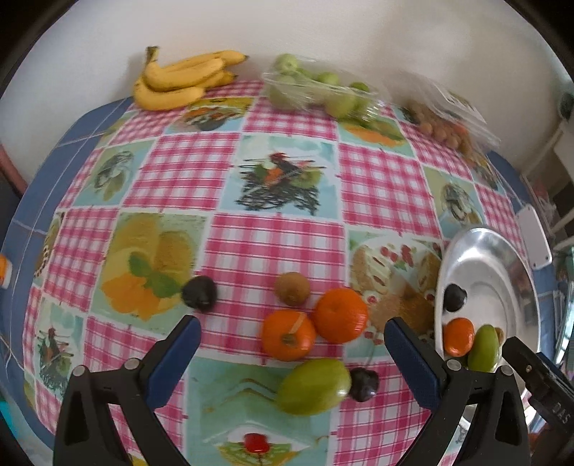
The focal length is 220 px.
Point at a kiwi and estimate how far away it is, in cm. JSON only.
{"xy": [292, 288], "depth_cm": 15.6}
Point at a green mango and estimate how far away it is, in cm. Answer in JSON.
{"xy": [313, 386], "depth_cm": 11.8}
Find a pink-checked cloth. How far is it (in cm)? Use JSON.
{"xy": [280, 251], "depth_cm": 19.0}
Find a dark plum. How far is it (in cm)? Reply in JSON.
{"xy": [364, 384], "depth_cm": 13.0}
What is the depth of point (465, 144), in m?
0.286
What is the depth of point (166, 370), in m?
0.067
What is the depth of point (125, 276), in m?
0.167
